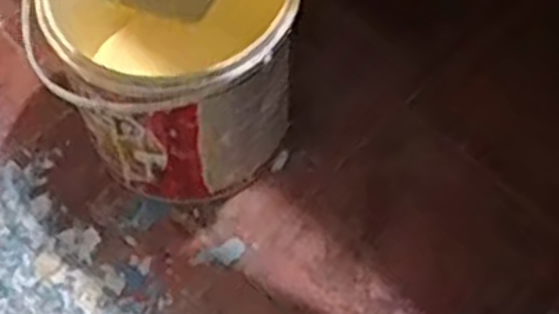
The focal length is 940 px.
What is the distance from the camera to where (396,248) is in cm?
73.9

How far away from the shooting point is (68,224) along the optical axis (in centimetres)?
74.6

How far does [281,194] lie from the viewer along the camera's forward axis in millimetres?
753

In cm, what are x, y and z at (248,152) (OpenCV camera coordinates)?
(-2.4, -0.3, 71.7)

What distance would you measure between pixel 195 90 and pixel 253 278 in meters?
0.181

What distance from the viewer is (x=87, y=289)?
0.722 m

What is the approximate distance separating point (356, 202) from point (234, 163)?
0.104 meters

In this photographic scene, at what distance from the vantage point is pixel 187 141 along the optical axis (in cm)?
67.0

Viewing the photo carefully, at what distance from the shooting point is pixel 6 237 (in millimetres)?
740

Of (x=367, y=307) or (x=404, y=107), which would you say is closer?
(x=367, y=307)

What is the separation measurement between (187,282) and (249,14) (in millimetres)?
219

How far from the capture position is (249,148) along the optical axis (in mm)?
712

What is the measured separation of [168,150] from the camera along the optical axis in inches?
26.74

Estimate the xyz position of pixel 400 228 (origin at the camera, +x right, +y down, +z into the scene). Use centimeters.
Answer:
(9.4, 5.6, 74.4)

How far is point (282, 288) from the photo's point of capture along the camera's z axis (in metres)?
0.729

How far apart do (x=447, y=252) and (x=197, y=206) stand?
0.199 meters

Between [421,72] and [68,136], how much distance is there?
0.304 metres

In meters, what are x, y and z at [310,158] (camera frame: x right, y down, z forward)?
(0.025, 0.001, 0.760)

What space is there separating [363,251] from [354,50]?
0.190 metres
